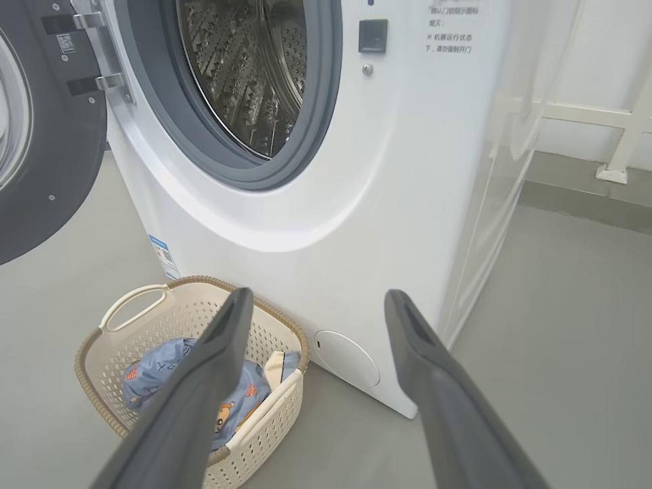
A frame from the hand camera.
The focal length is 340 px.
Between the spot at pixel <432, 34> and the spot at pixel <267, 73>, the one more in the foreground is the spot at pixel <432, 34>.
The depth at the spot at pixel <196, 445> is 2.4 inches.
The camera's distance to the spot at pixel <646, 259> is greater than its distance to the spot at pixel <276, 297> by 10.8 inches.
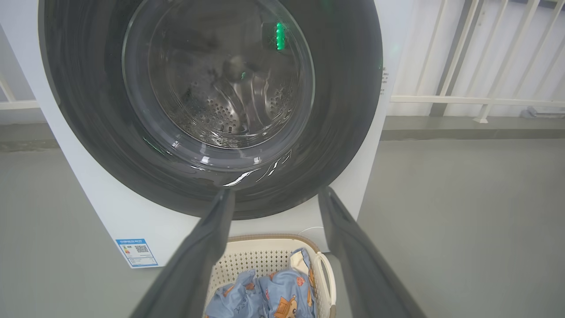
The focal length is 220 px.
Between the spot at pixel <184, 191> and the spot at pixel <356, 118>, the one more in the foreground is the spot at pixel <356, 118>.
The depth at the spot at pixel <94, 146> is 13.4 inches.
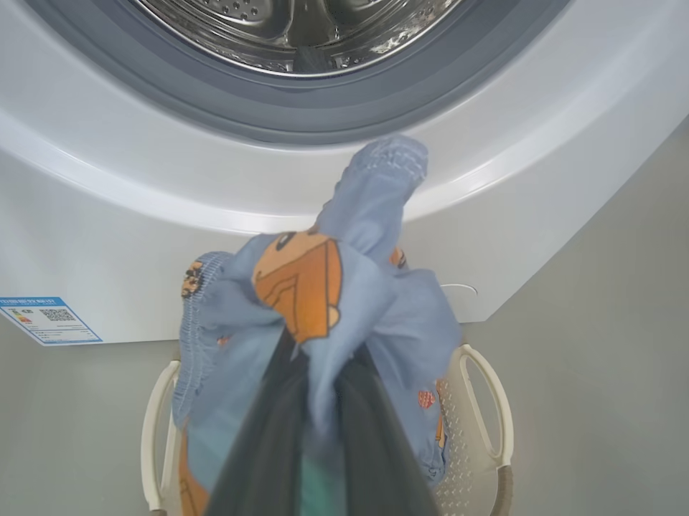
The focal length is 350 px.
Between the spot at pixel <36, 203> and the spot at pixel <453, 464>, the one more in the foreground is the spot at pixel <36, 203>.
The depth at the spot at pixel <659, 94> is 9.4 inches.
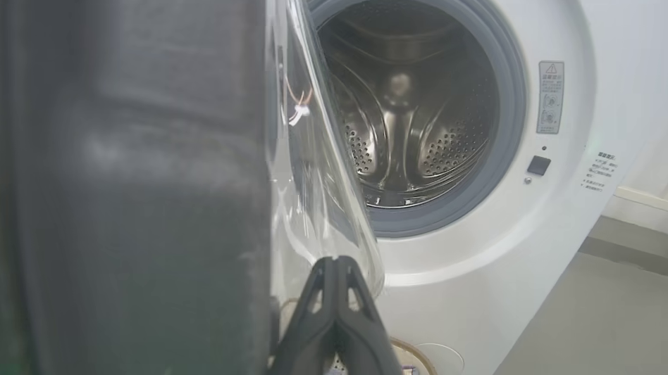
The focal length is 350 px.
Between the spot at pixel <419, 105> and the spot at pixel <554, 233>, the one more in the foreground is the spot at pixel <554, 233>.
The depth at the spot at pixel <662, 227> is 51.4 inches.
